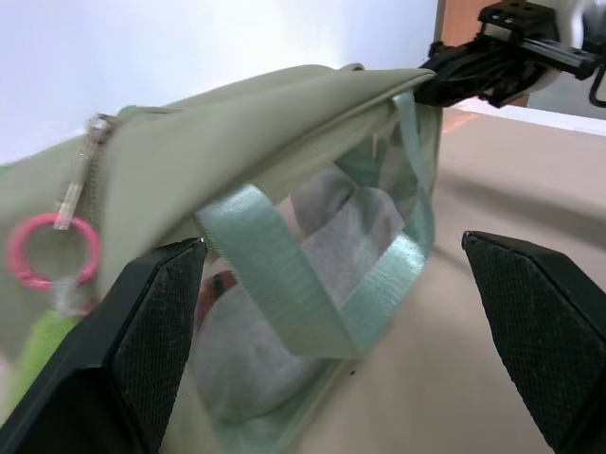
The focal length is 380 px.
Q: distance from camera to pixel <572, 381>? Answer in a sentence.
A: The distance between the camera and pixel <572, 381> comes out to 62 millimeters.
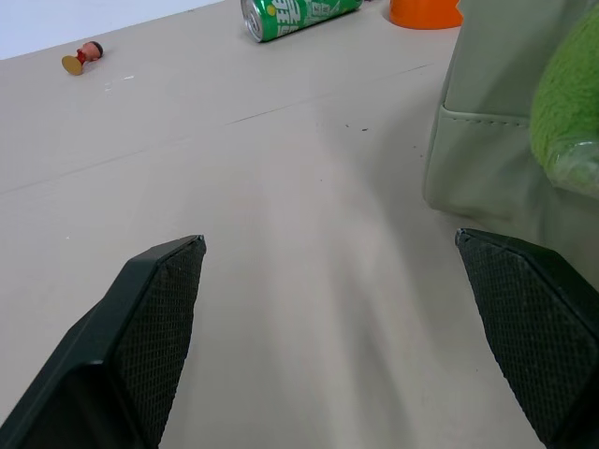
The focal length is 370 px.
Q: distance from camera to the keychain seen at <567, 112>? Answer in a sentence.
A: The distance between the camera and the keychain seen at <567, 112> comes out to 89 millimeters.
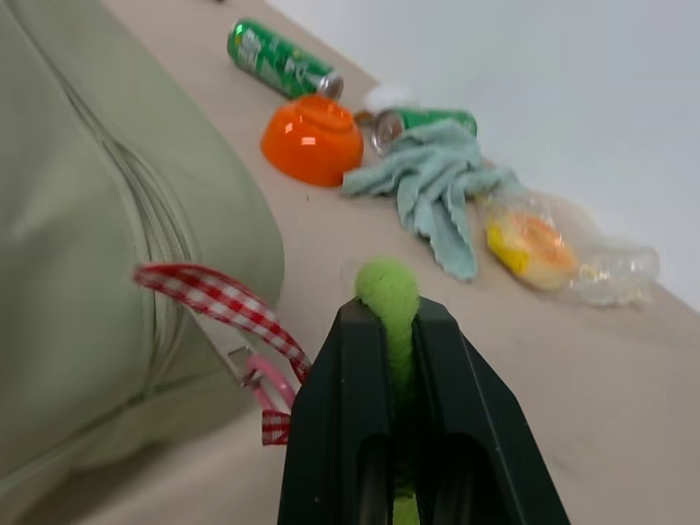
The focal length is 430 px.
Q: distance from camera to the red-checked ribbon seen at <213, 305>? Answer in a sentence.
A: The distance between the camera and the red-checked ribbon seen at <213, 305> comes out to 106 millimeters.
